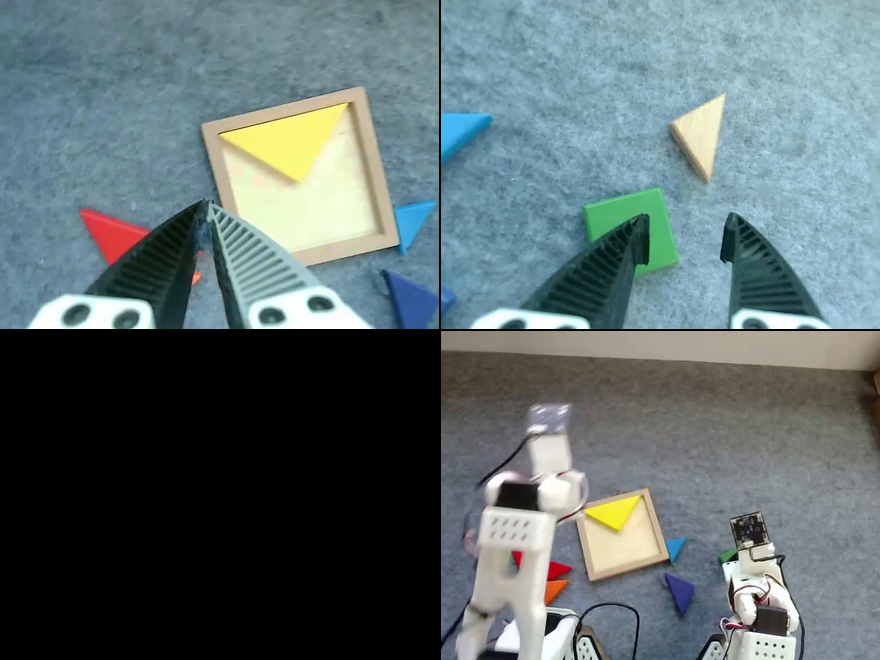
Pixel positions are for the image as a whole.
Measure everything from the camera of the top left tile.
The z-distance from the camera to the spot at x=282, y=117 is 22.2 cm.
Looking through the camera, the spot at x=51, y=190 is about 22.8 cm away.
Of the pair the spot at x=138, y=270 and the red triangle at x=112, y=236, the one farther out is the red triangle at x=112, y=236.
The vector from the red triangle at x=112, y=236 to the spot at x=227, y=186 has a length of 9.0 cm.
